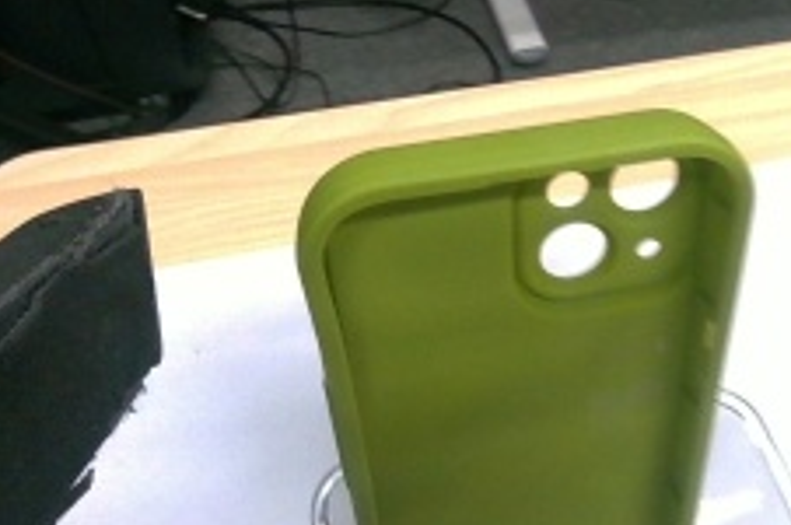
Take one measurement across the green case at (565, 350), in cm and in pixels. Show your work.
Actual span ≈ 7.5 cm
Opposite edges: (323, 350), (722, 350)
Apparent span = 722 − 323 = 399 px
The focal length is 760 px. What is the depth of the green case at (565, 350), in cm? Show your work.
Depth = focal length × actual span / apparent span = 760 × 7.5 / 399 = 14.3 cm
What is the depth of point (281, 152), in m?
0.358
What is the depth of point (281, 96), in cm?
138.9
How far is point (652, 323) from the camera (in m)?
0.148
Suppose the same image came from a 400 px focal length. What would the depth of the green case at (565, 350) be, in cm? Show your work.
Depth = focal length × actual span / apparent span = 400 × 7.5 / 399 = 7.5 cm
